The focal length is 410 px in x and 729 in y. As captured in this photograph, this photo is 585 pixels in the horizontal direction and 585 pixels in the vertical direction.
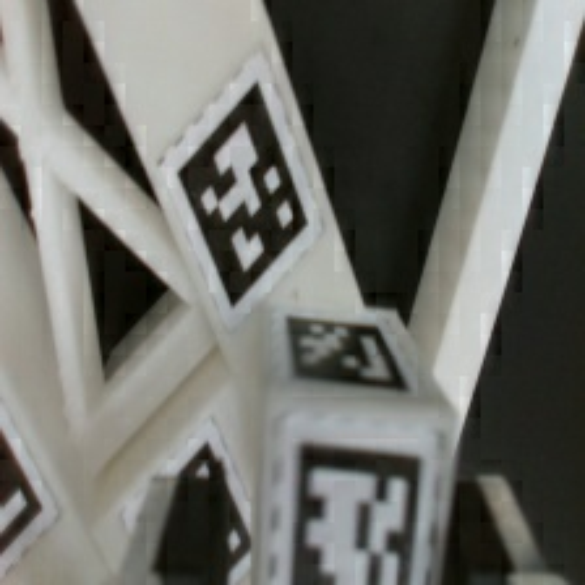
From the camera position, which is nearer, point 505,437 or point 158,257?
point 158,257

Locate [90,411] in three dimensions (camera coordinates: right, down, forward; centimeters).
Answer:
(-5.1, 1.7, 10.2)

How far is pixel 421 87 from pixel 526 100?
0.04 m

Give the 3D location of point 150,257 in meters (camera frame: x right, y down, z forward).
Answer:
(-0.034, -0.004, 0.097)

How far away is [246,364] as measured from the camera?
9.5cm

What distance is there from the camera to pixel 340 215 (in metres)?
0.19

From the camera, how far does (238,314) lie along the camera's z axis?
93mm

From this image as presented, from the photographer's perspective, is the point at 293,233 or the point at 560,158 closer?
the point at 293,233

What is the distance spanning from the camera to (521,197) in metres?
0.17

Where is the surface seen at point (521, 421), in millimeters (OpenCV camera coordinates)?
(122, 41, 224)

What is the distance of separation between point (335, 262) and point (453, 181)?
11.8cm

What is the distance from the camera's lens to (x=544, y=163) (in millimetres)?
200

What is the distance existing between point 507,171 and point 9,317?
0.557ft

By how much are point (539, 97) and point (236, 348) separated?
0.452 feet

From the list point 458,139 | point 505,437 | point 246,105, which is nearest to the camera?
point 246,105

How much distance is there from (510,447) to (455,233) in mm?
91

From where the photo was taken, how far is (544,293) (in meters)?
0.21

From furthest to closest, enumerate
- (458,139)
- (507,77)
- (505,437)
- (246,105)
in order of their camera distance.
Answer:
(505,437) > (458,139) > (507,77) > (246,105)

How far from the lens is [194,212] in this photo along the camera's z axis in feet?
0.29

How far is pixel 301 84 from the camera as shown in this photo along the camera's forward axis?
0.18 meters

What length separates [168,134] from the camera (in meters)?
0.08

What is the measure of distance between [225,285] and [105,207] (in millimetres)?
30

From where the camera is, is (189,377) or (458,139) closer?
(189,377)
